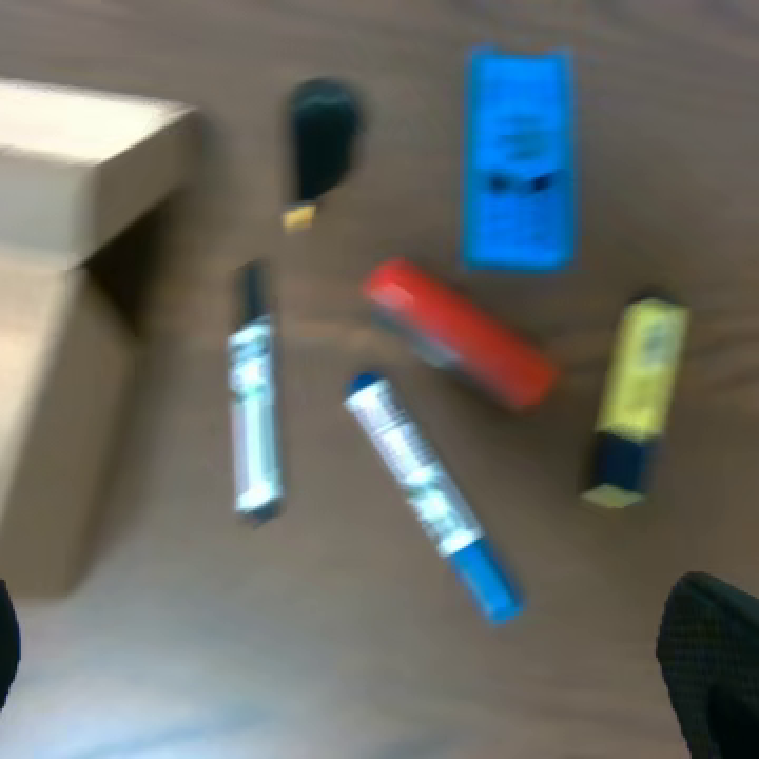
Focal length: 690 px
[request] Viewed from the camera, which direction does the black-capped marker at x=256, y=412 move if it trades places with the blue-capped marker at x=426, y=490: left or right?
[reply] right
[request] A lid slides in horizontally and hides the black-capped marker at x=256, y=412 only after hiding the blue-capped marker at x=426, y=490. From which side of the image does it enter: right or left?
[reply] right
